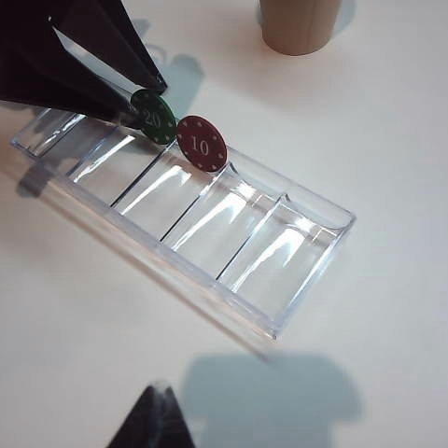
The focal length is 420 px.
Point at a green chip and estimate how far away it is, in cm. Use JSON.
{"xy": [159, 128], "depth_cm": 27.5}
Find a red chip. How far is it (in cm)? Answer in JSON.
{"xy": [200, 140], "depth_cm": 25.7}
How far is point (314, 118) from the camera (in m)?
0.288
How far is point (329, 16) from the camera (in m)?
0.292
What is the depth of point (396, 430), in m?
0.198
